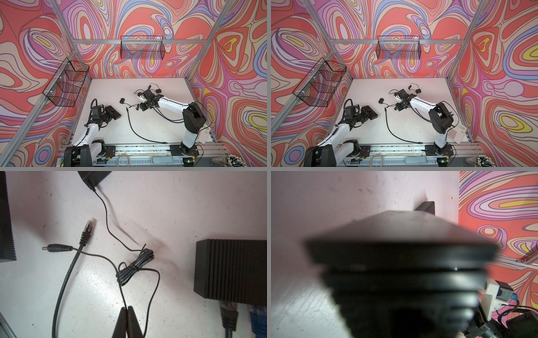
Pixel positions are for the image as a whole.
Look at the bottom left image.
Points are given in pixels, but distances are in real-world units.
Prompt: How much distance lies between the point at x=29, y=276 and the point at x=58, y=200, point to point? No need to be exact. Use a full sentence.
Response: The straight-line distance between the point at x=29, y=276 and the point at x=58, y=200 is 171 millimetres.

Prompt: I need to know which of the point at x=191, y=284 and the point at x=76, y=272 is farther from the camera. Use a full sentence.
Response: Of the point at x=191, y=284 and the point at x=76, y=272, the one sitting further away is the point at x=76, y=272.

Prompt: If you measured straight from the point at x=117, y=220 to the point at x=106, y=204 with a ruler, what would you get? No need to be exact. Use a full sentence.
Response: The distance of the point at x=117, y=220 from the point at x=106, y=204 is about 35 millimetres.

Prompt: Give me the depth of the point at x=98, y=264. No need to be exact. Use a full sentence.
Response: The point at x=98, y=264 has a depth from the camera of 175 millimetres.

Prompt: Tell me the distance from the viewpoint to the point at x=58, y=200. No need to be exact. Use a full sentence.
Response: The distance from the camera to the point at x=58, y=200 is 192 millimetres.

